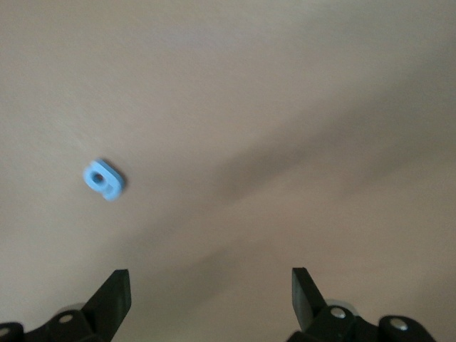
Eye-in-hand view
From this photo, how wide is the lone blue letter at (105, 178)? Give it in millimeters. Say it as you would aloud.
thirty-six millimetres
